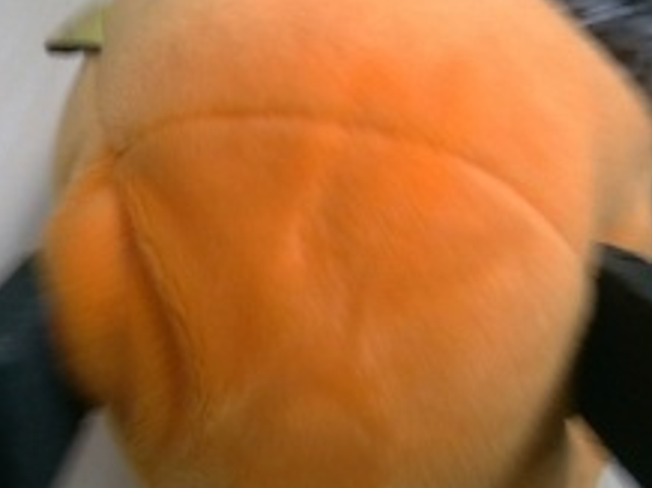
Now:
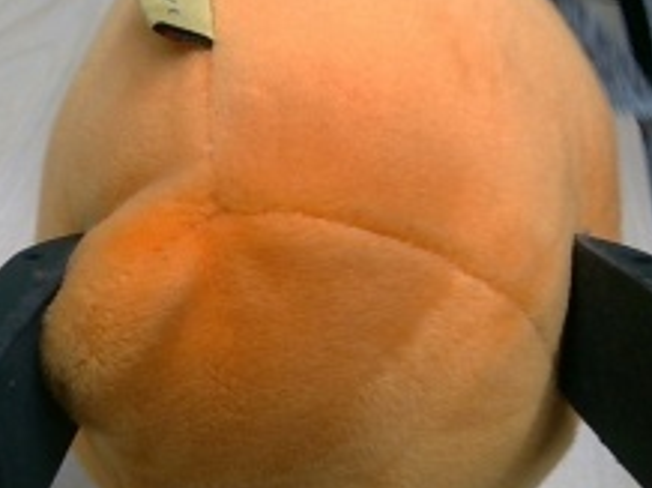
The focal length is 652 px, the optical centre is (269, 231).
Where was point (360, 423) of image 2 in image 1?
moved
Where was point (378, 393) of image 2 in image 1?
moved
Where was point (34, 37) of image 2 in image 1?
out of view
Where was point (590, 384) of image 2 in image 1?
on the gripper
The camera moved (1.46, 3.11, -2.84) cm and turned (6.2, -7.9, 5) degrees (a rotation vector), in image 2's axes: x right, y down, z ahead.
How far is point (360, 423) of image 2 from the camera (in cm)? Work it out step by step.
Match in image 1: it moved, so can't triangulate
Depth by eye ≈ 7.0 cm
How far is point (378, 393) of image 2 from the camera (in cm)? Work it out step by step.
Match in image 1: it moved, so can't triangulate
Depth by eye ≈ 7.0 cm
